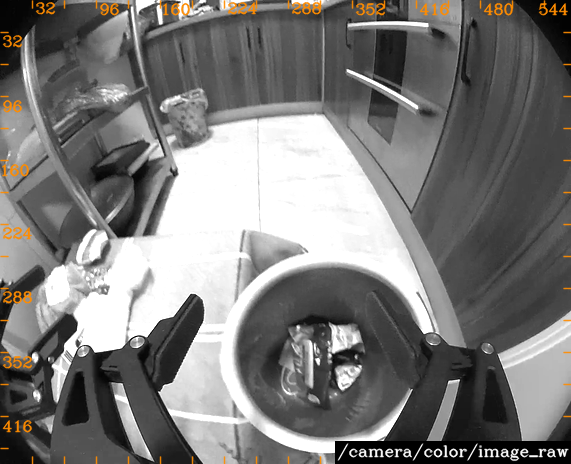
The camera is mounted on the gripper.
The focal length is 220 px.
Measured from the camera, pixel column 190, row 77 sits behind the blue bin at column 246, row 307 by 75cm.
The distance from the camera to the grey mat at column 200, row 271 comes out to 33cm.
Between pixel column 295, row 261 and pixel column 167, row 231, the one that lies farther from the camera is pixel column 167, row 231.
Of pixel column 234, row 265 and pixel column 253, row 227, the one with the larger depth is pixel column 253, row 227.
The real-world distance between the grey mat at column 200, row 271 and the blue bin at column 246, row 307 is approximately 12cm.
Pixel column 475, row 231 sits 31cm from the camera.
